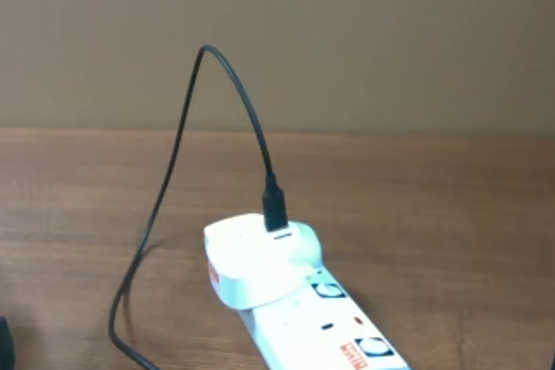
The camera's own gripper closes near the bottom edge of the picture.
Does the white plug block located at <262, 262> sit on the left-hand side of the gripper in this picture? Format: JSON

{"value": true}

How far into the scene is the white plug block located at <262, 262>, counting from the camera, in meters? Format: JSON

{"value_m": 0.336}

